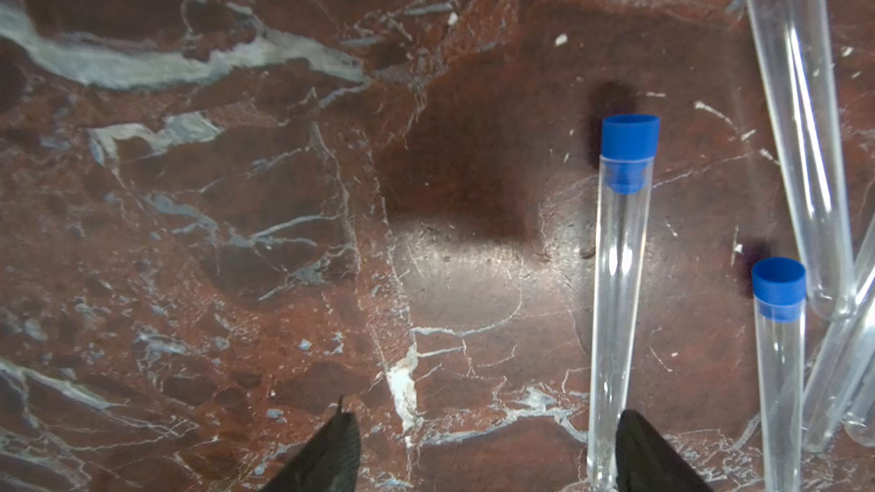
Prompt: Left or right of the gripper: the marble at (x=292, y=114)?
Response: Pretty sure it's left.

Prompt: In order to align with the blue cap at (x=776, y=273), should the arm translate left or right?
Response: Right, judging by the image.

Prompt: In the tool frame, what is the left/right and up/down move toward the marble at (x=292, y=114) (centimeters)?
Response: It's 5.5 cm to the left and 7.1 cm up.

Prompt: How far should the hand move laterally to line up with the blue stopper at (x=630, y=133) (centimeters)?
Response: Should be 4.0 cm to the right.

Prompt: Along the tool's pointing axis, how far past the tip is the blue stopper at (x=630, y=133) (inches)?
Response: The blue stopper at (x=630, y=133): 1.4 in.

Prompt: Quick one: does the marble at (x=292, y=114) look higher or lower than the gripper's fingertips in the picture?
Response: In the picture, the marble at (x=292, y=114) appears higher than the gripper's fingertips.

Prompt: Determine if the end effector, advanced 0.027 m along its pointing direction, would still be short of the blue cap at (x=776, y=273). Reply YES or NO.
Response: YES

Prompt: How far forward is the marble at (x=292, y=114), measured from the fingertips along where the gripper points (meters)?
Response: Approximately 0.042 m.

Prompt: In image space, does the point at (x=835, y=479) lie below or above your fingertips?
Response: In the 2D image, the point at (x=835, y=479) is below the fingertips.

